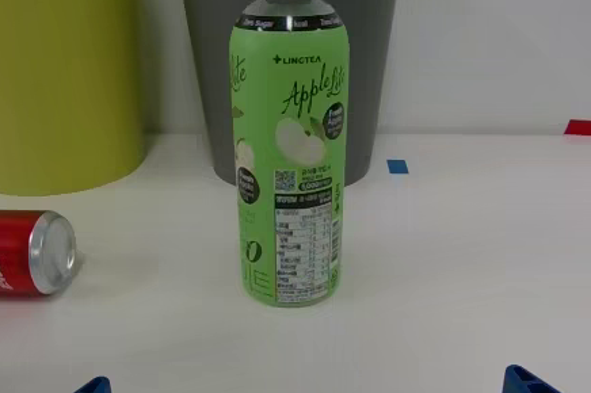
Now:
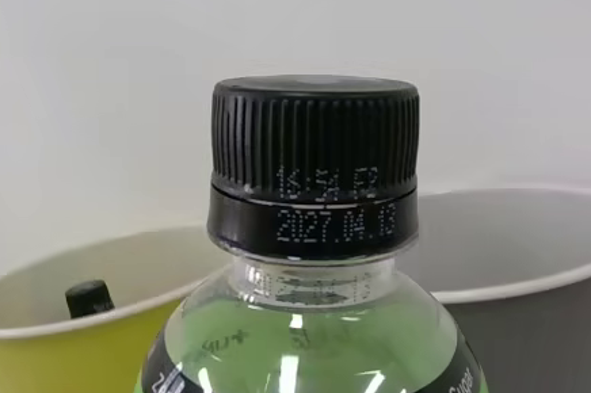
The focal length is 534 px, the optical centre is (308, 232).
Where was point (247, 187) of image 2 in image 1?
moved
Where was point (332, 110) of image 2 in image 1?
moved
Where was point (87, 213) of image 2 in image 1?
out of view
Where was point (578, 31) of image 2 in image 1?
out of view
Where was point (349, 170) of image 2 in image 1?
moved
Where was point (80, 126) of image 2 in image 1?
out of view
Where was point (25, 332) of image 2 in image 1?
out of view
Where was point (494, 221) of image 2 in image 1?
out of view
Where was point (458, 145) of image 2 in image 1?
out of view
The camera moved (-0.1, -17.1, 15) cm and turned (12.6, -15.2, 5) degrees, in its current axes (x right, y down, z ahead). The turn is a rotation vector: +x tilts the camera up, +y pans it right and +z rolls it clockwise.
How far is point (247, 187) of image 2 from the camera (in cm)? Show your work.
Match in image 1: it moved, so can't triangulate
Estimated depth ~ 8.4 cm
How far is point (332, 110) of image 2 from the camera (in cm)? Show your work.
Match in image 1: it moved, so can't triangulate
Estimated depth ~ 7.8 cm
